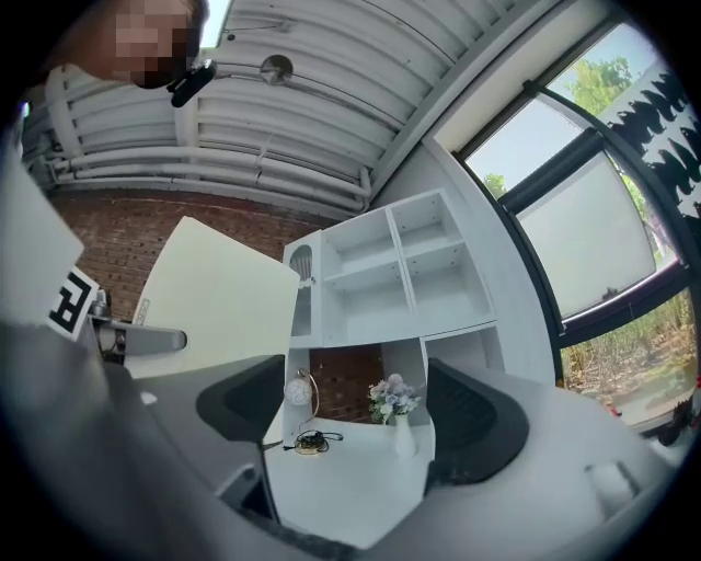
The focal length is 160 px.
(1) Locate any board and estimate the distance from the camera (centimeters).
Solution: (214, 302), 19.9 cm
